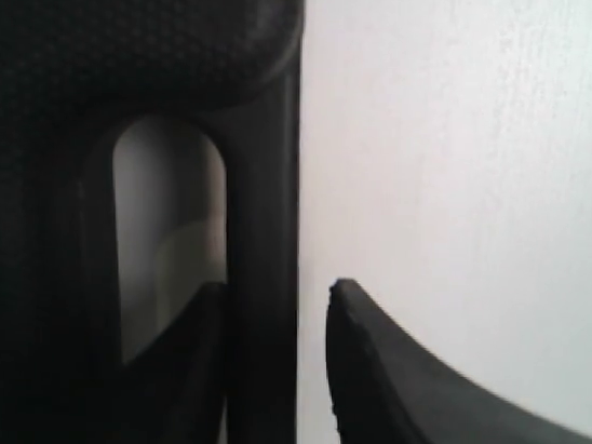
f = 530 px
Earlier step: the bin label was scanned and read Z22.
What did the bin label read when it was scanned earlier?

The bin label read Z22.

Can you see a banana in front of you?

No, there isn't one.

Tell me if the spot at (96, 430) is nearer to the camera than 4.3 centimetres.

no

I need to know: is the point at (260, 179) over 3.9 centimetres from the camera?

yes

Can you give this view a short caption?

Dark object with a rounded slot beside a pale surface

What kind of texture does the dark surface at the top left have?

It has a fine, bumpy pattern of small repeated dots or dimples.

